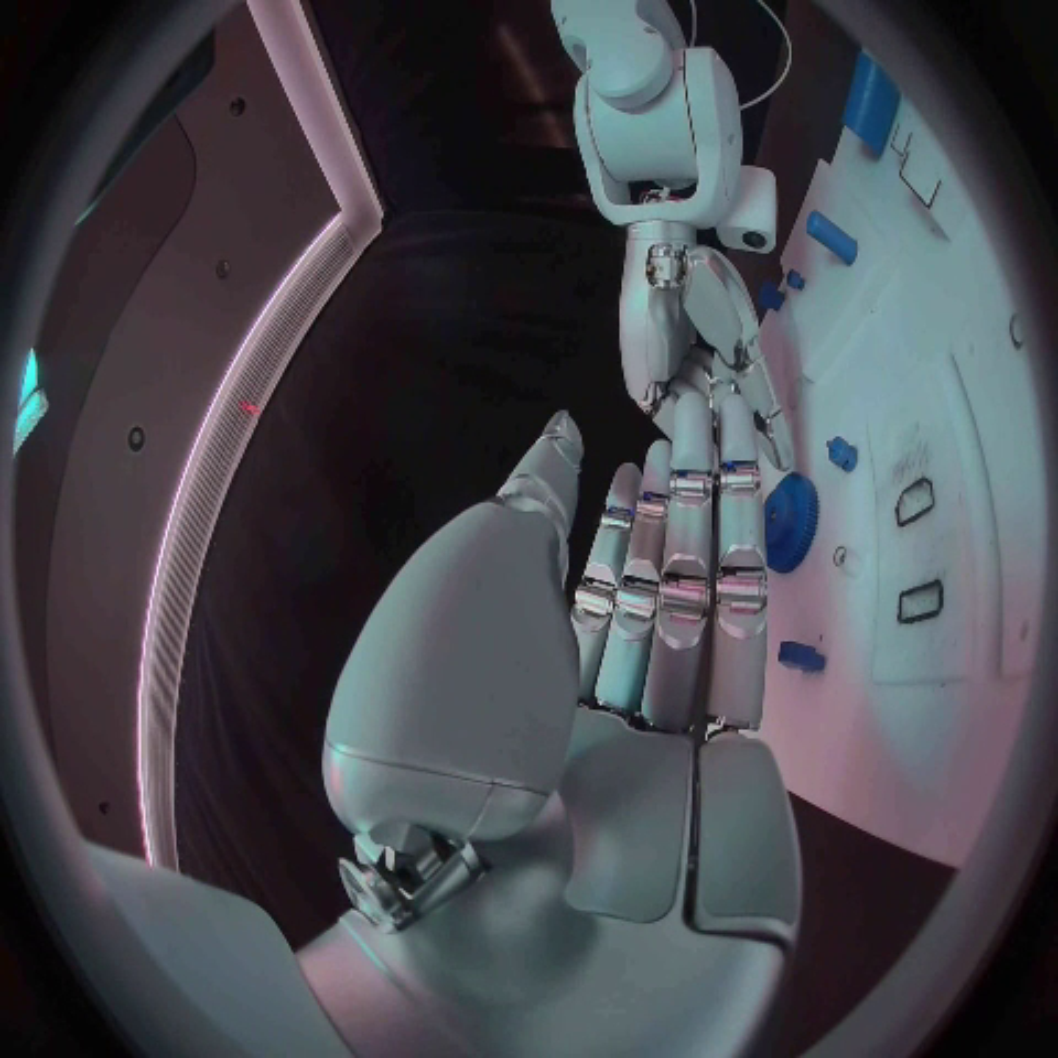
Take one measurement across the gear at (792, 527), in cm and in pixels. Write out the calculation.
True size ≈ 5.8 cm
Opposite edges: (792, 472), (792, 571)
Size in the image = 571 − 472 = 99 px
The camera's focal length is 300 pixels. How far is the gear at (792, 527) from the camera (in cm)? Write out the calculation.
Depth = focal length × true size / size in the image = 300 × 5.8 / 99 = 17.6 cm
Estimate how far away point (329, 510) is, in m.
0.700
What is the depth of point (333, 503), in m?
0.702
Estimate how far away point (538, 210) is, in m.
0.816
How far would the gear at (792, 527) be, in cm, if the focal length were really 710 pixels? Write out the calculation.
Depth = focal length × true size / size in the image = 710 × 5.8 / 99 = 41.6 cm
